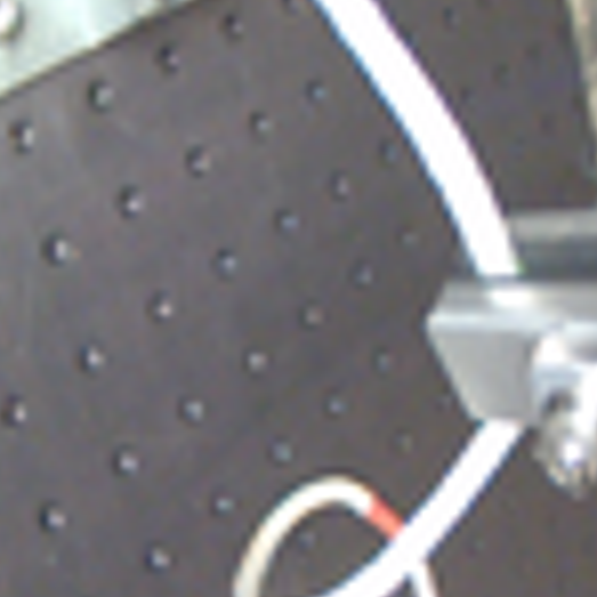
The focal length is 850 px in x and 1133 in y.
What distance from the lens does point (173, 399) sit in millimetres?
244

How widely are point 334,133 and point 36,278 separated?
11.0 centimetres

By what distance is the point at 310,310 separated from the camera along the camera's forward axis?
0.278 m

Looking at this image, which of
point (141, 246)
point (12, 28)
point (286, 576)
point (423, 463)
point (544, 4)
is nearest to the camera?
point (12, 28)

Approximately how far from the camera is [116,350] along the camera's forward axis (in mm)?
233

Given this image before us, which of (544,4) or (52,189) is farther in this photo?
(544,4)

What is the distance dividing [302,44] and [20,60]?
9.7 cm

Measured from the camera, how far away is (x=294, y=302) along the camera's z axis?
0.272 m

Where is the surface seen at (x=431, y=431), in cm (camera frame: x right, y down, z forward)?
(5.0, 3.7, 31.2)

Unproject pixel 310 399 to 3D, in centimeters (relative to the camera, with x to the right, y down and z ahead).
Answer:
(0.4, 2.5, 27.6)

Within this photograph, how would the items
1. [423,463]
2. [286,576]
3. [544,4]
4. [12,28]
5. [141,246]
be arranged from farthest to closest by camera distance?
[544,4] > [423,463] > [286,576] > [141,246] > [12,28]

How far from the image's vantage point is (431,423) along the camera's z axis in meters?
0.312

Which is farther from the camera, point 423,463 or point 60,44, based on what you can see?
point 423,463

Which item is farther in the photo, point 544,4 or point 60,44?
point 544,4

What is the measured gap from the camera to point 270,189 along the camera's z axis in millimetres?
265

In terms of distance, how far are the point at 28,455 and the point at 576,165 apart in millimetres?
262

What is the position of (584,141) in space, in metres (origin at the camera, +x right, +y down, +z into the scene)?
(0.132, -0.055, 0.374)

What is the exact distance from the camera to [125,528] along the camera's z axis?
23.4cm

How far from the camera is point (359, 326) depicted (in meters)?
0.289

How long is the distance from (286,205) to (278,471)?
0.064m

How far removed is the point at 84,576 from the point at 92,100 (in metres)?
0.101

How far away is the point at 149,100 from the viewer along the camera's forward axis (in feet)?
0.783
